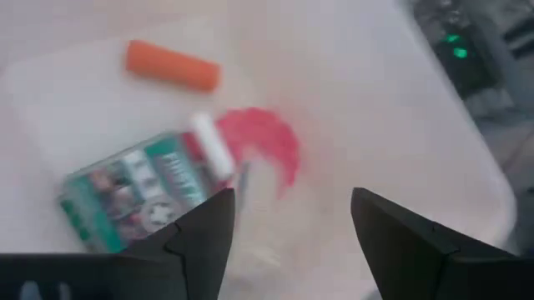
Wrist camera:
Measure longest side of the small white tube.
8.0 cm
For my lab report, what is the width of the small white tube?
2.5 cm
